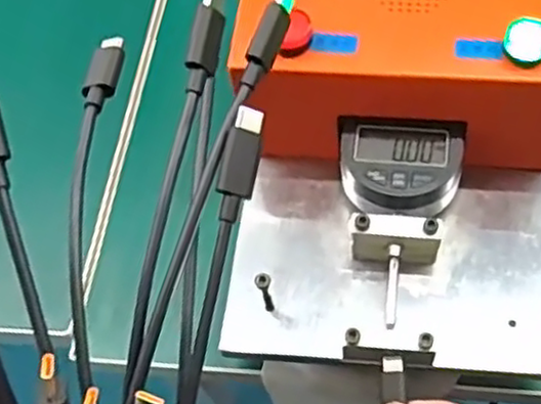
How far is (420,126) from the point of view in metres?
0.330

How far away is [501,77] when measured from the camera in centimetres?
29.8

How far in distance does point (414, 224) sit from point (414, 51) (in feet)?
0.243

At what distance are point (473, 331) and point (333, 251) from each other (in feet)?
0.246

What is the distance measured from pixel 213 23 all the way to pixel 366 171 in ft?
0.366

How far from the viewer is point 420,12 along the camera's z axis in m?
0.317

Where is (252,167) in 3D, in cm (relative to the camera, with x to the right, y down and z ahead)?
(-0.5, -1.0, 21.8)

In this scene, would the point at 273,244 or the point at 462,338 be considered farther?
the point at 273,244

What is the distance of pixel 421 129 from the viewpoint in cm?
32.9

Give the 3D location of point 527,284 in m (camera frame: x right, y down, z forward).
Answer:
(0.117, 0.038, 0.314)

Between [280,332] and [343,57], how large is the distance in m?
0.124

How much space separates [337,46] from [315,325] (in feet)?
0.402

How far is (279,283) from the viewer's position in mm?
330

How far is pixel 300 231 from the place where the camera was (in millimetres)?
343

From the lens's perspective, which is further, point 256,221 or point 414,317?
point 256,221

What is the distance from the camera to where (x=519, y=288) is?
314 mm

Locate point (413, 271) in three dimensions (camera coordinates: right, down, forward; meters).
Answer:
(0.066, 0.032, 0.326)

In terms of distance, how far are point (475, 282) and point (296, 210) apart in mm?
93

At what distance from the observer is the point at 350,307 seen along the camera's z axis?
320 millimetres

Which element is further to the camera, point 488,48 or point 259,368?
point 259,368

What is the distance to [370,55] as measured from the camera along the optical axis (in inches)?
12.19
